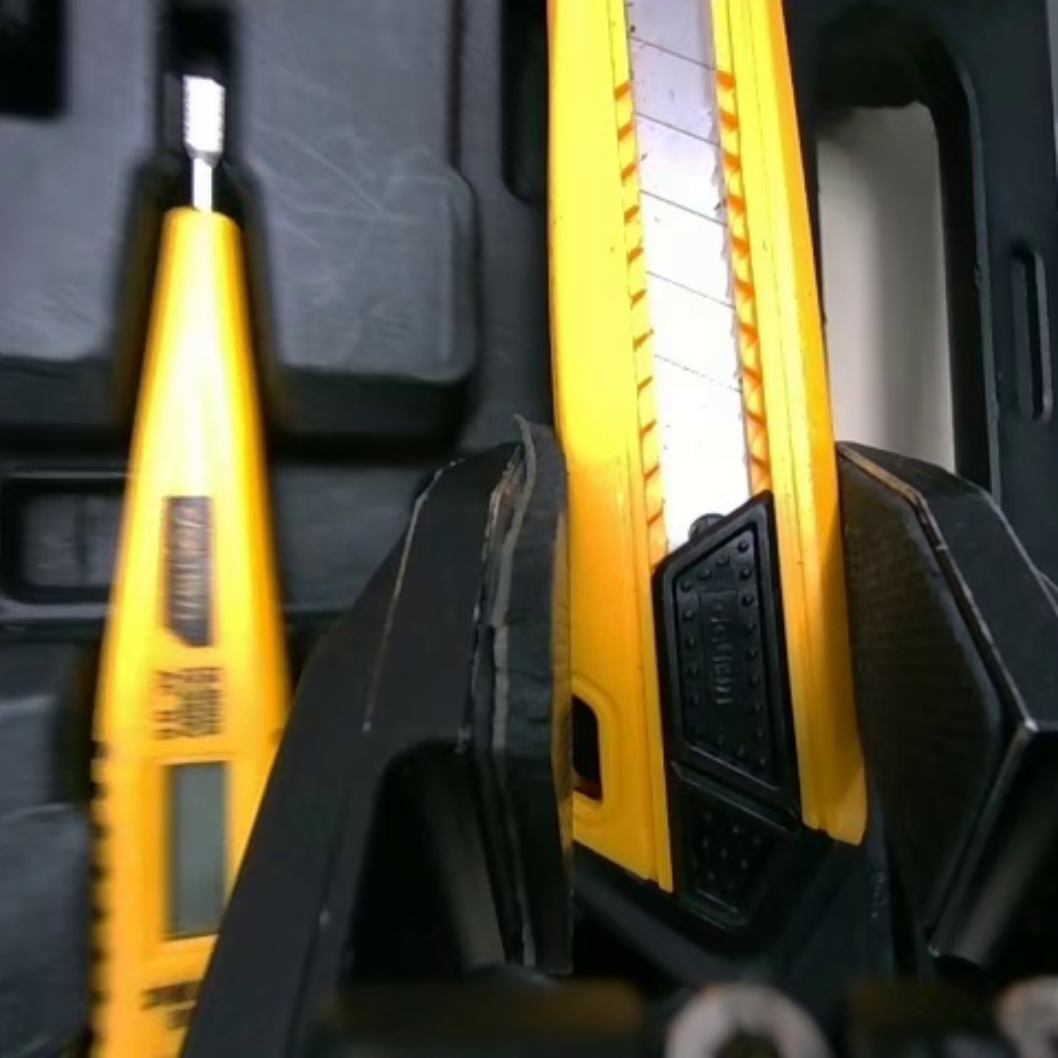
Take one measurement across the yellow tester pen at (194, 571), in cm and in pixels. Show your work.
Real size ≈ 1.5 cm
Edge pixels: (118, 562), (271, 581)
Size in the image = √((271 − 118)² + (581 − 562)²) = 154 px
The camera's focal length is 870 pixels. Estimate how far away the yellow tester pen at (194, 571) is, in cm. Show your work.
Depth = focal length × real size / size in the image = 870 × 1.5 / 154 = 8.5 cm
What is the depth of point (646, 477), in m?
0.099
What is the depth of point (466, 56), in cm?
10.3
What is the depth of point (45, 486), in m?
0.091
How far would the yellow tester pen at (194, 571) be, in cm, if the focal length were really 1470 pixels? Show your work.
Depth = focal length × real size / size in the image = 1470 × 1.5 / 154 = 14.3 cm
